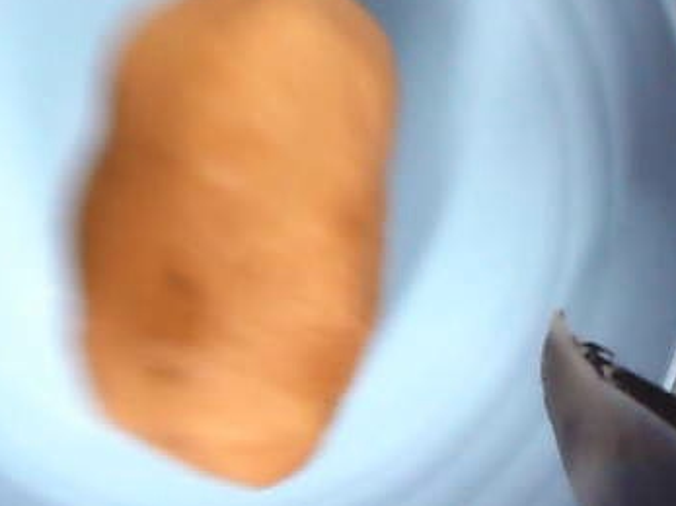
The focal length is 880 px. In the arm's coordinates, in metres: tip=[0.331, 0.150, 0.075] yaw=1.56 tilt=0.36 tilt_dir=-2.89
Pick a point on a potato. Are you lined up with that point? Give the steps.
Potato: at (236, 218)
Going straight down, the gripper lands at: (250, 342)
Offset right in the image ≈ -0.002 m
Offset up in the image ≈ 0.021 m
Image right, in the arm's axes = (cos(yaw), sin(yaw)) = (cos(1.56), sin(1.56)) = (0.011, 1.000)
Image up, in the arm's axes = (-sin(yaw), cos(yaw)) = (-1.000, 0.011)
Move = offset right * image right + offset up * image up = -0.002 * (0.011, 1.000) + 0.021 * (-1.000, 0.011) = (-0.021, -0.002) m
Target = tip + move = (0.331, 0.150) + (-0.021, -0.002) = (0.310, 0.148) m
Length of the move = sqrt((-0.021)^2 + (-0.002)^2) = 0.021 m
Lined up (within 0.02 m)? 0.021 >= 0.02, so no
